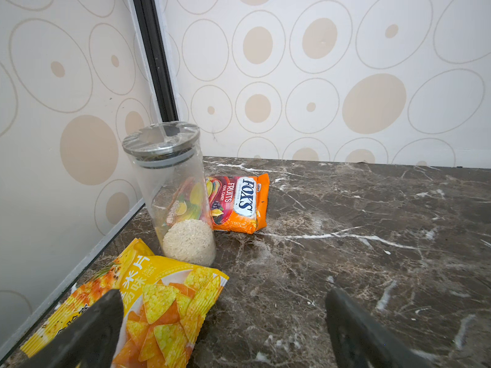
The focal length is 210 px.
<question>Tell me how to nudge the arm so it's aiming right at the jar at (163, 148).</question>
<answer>left: 4.8 centimeters and up: 3.8 centimeters</answer>
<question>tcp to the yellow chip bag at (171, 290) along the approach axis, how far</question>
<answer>about 6.4 centimeters</answer>
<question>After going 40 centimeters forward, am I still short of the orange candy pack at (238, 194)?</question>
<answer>no</answer>
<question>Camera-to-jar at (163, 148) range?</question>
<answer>about 16.1 centimeters</answer>
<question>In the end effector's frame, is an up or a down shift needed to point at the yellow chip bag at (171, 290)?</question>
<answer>down</answer>
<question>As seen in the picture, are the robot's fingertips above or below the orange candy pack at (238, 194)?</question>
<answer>below</answer>
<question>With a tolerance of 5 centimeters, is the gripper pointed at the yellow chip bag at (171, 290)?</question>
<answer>no</answer>
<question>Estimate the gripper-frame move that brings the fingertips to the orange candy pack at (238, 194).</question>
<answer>right: 2.1 centimeters, down: 6.7 centimeters and forward: 21.0 centimeters</answer>
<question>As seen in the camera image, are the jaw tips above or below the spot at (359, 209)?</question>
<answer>below</answer>
